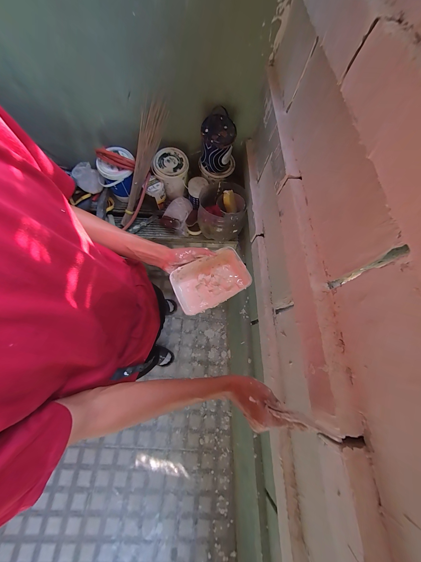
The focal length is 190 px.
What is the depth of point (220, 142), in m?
0.848
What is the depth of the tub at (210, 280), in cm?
45.1
